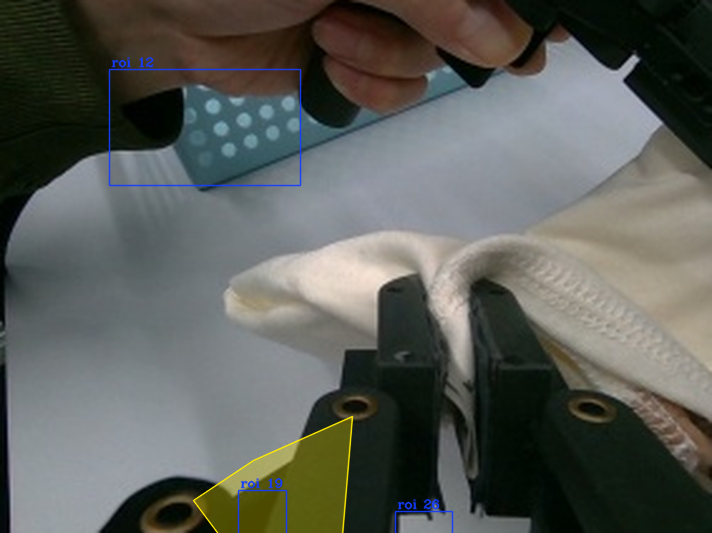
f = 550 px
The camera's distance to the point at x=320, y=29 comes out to 169 mm.
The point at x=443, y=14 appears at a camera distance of 132 mm.
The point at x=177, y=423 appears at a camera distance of 240 mm.
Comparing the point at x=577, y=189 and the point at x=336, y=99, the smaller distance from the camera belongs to the point at x=336, y=99.
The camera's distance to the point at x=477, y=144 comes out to 351 mm.
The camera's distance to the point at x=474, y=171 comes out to 331 mm.
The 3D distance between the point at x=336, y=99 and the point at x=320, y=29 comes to 35 mm.
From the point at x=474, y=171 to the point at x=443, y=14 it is 205 mm.
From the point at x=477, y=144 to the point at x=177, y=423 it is 241 mm.
